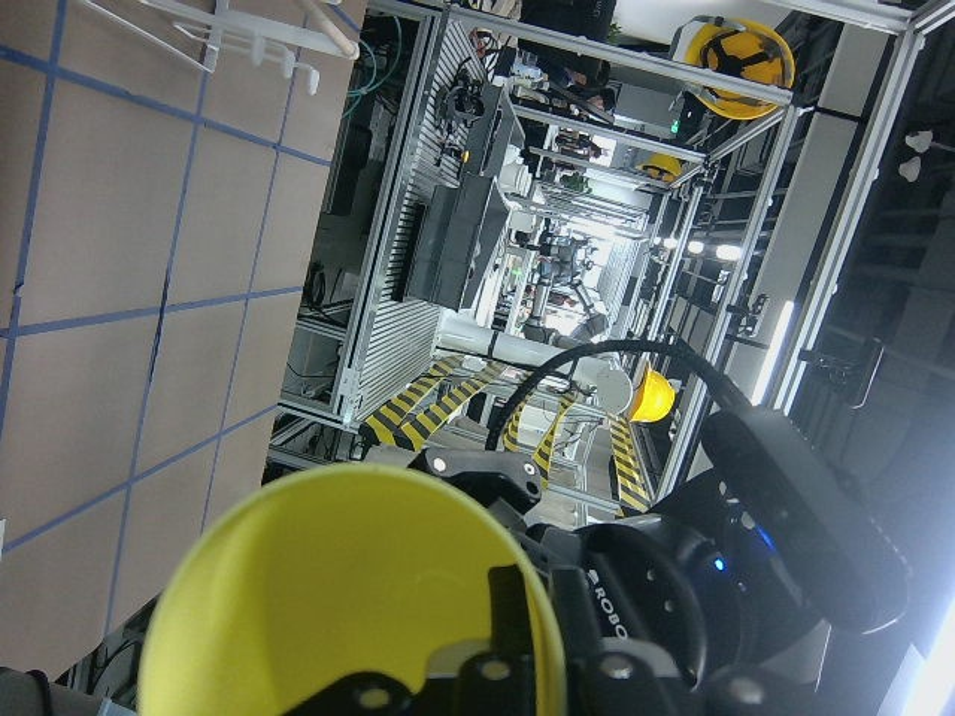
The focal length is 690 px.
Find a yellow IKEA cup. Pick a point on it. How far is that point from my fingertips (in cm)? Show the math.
Where the fingertips would meet: at (535, 608), depth ≈ 16.0 cm
Yellow IKEA cup: at (346, 570), depth ≈ 18.8 cm
Forward = object depth − fingertip depth = 18.8 − 16.0 = 2.8 cm
Right of the fingertips ≈ -4.9 cm
Down from the fingertips ≈ 0.0 cm
Total distance = √(forward² + right² + down²) = √(2.8² + (-4.9)² + 0.0²) = 5.6 cm
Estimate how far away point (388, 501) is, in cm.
18.0
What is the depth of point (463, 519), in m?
0.175
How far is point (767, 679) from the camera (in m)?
0.106
